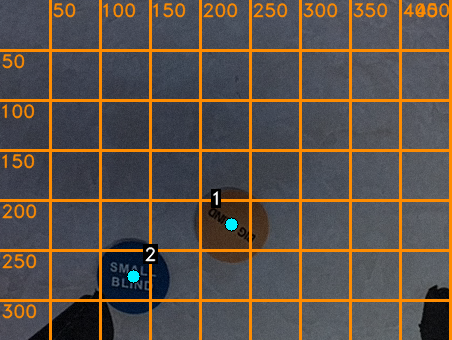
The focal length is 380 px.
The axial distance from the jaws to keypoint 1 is 0.132 m.
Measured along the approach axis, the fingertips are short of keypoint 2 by 0.099 m.
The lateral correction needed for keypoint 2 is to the left.
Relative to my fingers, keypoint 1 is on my left.
